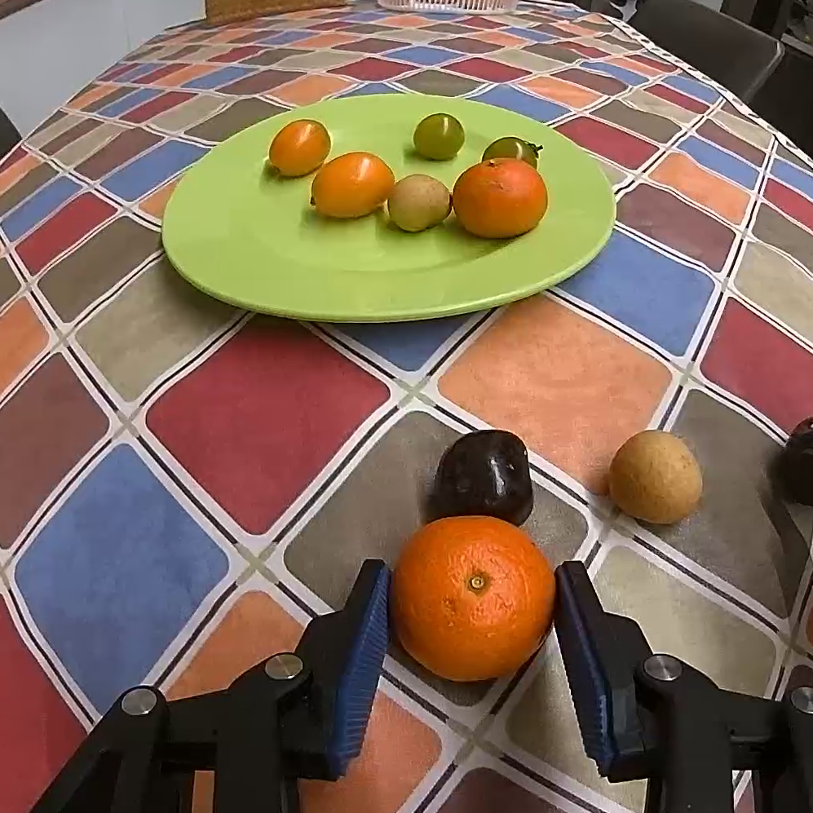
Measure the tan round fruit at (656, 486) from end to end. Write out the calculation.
Physical size ≈ 2.7 cm
Endpoints: (656, 430), (656, 523)
Apparent size = 523 - 430 = 93 px
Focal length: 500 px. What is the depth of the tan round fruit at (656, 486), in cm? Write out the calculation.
Distance = focal length * physical size / apparent size = 500 * 2.7 / 93 = 14.5 cm
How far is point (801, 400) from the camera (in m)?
0.186
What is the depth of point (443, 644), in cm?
10.0
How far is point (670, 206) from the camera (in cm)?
25.6
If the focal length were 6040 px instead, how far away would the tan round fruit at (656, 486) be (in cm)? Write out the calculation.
Distance = focal length * physical size / apparent size = 6040 * 2.7 / 93 = 175.4 cm
